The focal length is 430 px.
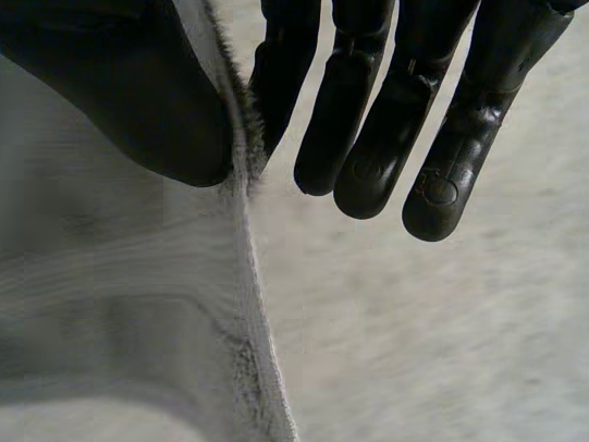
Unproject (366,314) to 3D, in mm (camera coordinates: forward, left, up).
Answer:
(618, -104, -135)

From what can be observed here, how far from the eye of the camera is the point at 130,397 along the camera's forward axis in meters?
0.533

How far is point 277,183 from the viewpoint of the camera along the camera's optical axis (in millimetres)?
595

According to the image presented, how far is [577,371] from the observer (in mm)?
707

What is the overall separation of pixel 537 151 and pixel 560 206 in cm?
10.1

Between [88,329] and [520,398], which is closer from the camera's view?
[88,329]

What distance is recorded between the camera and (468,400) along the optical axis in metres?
0.653

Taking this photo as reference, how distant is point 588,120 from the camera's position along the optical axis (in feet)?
2.440

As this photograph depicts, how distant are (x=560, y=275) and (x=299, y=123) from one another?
19.91 inches

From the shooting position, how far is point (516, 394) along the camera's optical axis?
2.214ft

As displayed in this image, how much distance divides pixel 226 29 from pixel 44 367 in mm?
492

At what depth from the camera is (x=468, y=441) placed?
0.649 metres

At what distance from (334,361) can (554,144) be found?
1.711 feet

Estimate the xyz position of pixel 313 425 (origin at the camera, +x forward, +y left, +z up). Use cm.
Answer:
(59.0, -2.6, -28.4)

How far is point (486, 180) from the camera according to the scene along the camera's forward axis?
0.682m

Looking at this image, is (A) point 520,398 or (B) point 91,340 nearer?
(B) point 91,340

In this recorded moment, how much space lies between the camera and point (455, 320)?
25.76 inches

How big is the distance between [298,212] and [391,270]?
0.537 ft

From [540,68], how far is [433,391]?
0.564 metres

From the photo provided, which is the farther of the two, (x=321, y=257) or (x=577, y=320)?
(x=577, y=320)

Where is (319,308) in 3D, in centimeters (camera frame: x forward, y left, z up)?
(60.1, -3.5, -12.3)
